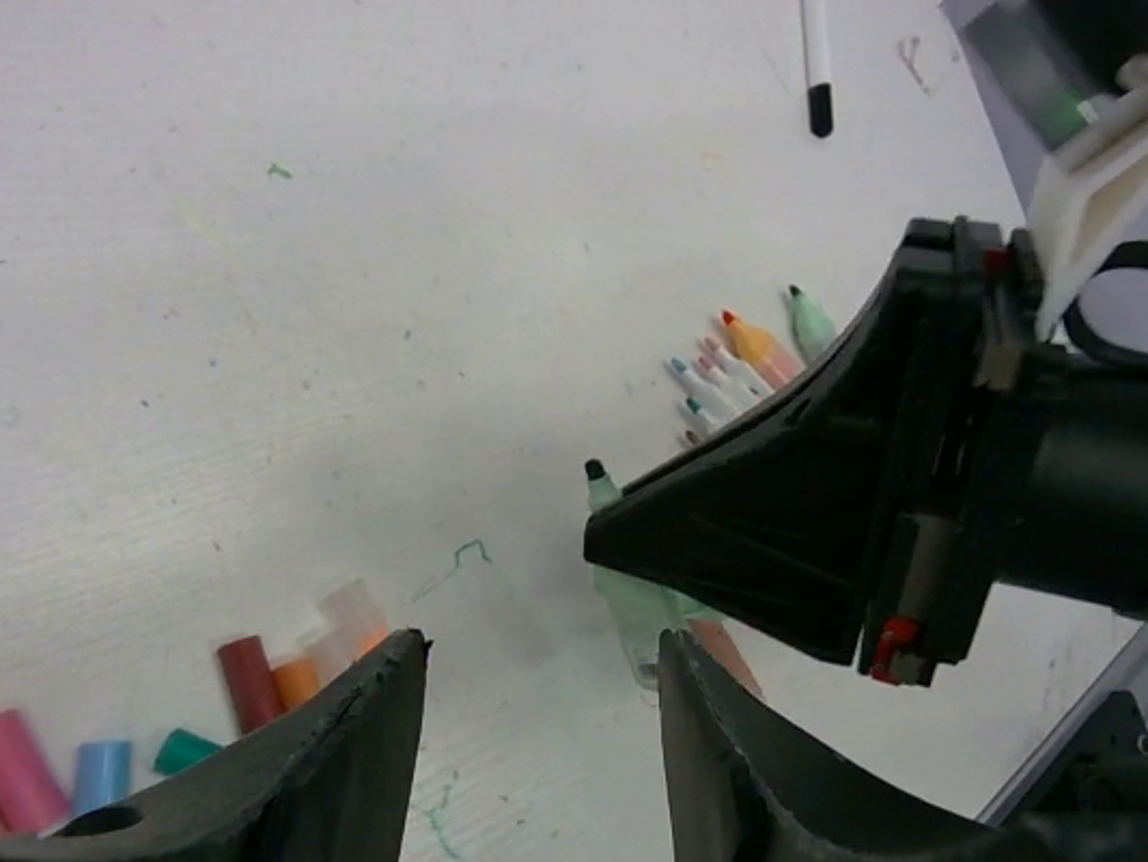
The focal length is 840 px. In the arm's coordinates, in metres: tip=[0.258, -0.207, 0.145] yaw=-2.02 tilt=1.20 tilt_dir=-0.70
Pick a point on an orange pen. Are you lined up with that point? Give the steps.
Orange pen: at (754, 348)
Going straight down, the gripper lands at: (318, 690)
Error right in the picture ≈ 0.188 m
Error up in the picture ≈ 0.167 m
Picture right, in the arm's axes = (cos(yaw), sin(yaw)) = (cos(-2.02), sin(-2.02)) = (-0.434, -0.901)
Picture up, in the arm's axes = (-sin(yaw), cos(yaw)) = (0.901, -0.434)
Move = error right · picture right + error up · picture up = 0.188 · (-0.434, -0.901) + 0.167 · (0.901, -0.434) = (0.069, -0.242) m
New position = tip + move = (0.258, -0.207) + (0.069, -0.242) = (0.327, -0.449) m
Distance to move = √(0.069² + (-0.242)²) = 0.252 m
Lined up (within 0.02 m)? 0.252 ≥ 0.02, so no
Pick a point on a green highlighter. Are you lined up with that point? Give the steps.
Green highlighter: at (813, 328)
Going straight down, the gripper lands at: (318, 690)
Error right in the picture ≈ 0.233 m
Error up in the picture ≈ 0.192 m
Picture right, in the arm's axes = (cos(yaw), sin(yaw)) = (cos(-2.02), sin(-2.02)) = (-0.434, -0.901)
Picture up, in the arm's axes = (-sin(yaw), cos(yaw)) = (0.901, -0.434)
Move = error right · picture right + error up · picture up = 0.233 · (-0.434, -0.901) + 0.192 · (0.901, -0.434) = (0.072, -0.293) m
New position = tip + move = (0.258, -0.207) + (0.072, -0.293) = (0.330, -0.500) m
Distance to move = √(0.072² + (-0.293)²) = 0.302 m
Lined up (within 0.02 m)? 0.302 ≥ 0.02, so no
